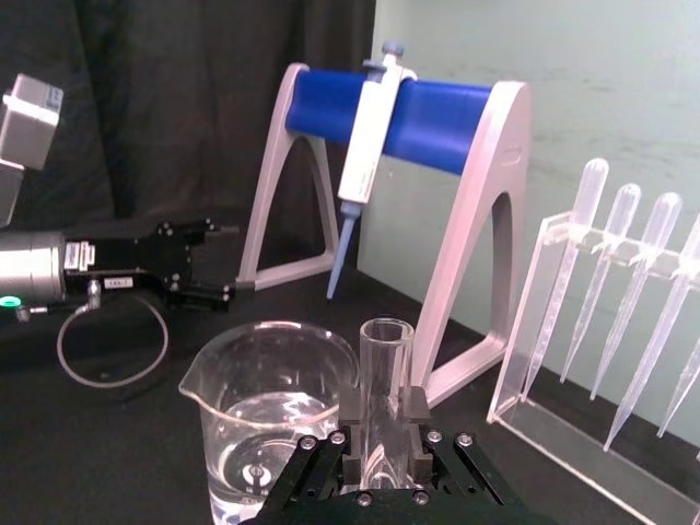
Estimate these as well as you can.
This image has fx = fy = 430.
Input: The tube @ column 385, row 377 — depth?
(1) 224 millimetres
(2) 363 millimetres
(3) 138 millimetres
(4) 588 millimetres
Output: (3) 138 millimetres
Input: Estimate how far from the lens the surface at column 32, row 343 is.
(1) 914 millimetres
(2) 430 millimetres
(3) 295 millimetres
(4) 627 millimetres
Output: (2) 430 millimetres
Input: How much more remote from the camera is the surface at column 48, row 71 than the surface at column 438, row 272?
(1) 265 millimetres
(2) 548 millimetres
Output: (1) 265 millimetres
